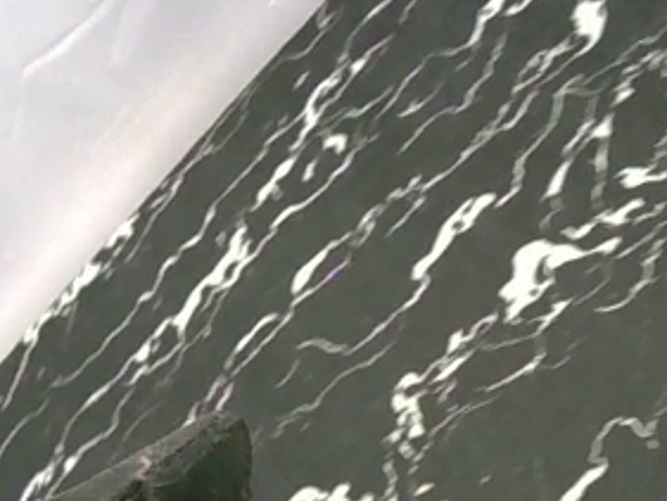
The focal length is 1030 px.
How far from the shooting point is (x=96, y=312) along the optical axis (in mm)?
622

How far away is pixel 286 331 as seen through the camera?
0.523 meters

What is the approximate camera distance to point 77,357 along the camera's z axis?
61.3cm

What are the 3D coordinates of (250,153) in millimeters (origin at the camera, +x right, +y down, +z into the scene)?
(-44, -54, 608)

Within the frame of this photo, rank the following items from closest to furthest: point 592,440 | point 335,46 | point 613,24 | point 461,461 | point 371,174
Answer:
point 592,440 → point 461,461 → point 613,24 → point 371,174 → point 335,46

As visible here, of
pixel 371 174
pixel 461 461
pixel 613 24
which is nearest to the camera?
pixel 461 461

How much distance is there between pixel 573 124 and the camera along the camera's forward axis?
0.475 meters

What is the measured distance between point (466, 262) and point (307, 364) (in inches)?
3.65

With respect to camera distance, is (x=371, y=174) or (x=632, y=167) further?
(x=371, y=174)

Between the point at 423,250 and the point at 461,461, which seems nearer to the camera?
the point at 461,461

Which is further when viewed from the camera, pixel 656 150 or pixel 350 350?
pixel 350 350

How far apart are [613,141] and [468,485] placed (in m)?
0.167

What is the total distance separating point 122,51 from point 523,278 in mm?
298

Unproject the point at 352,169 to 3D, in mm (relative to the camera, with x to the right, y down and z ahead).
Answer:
(12, -42, 550)

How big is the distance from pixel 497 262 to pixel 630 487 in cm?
12.9

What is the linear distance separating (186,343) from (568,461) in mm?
240

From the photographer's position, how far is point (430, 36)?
56.3 cm

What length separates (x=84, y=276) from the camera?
645mm

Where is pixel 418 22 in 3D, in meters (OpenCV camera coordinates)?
(0.049, -0.125, 0.576)

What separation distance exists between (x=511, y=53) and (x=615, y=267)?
0.146 meters

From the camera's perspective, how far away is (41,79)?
0.618 meters

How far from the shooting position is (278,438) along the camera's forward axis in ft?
1.616

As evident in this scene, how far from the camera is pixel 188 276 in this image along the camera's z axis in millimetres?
588
